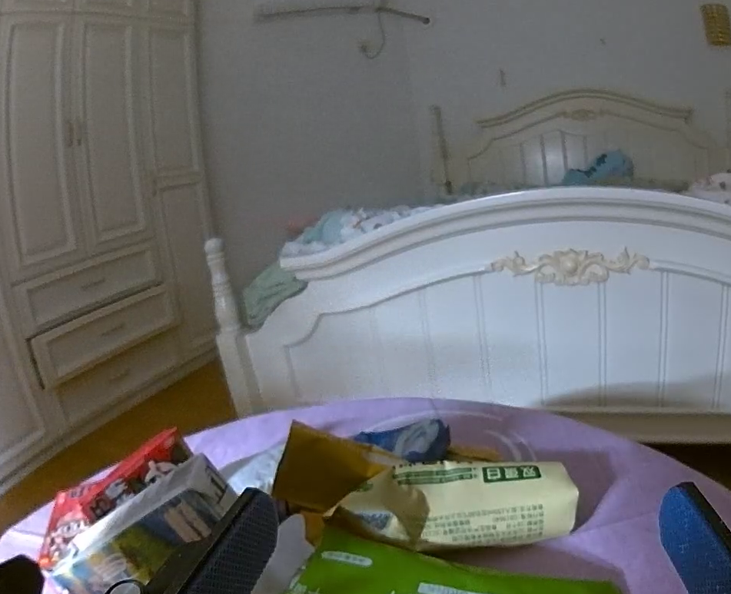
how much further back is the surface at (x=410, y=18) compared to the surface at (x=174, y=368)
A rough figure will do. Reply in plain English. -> Subtracting the depth of the surface at (x=174, y=368) from that of the surface at (x=410, y=18) gives 0.5 meters.
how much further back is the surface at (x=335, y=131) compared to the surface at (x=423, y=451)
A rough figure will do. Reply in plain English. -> Subtracting the depth of the surface at (x=423, y=451) from that of the surface at (x=335, y=131) gives 2.7 meters.
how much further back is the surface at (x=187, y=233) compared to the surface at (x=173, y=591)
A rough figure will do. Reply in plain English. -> Subtracting the depth of the surface at (x=173, y=591) from that of the surface at (x=187, y=233) gives 2.5 meters.
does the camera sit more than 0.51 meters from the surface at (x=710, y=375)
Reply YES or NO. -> YES
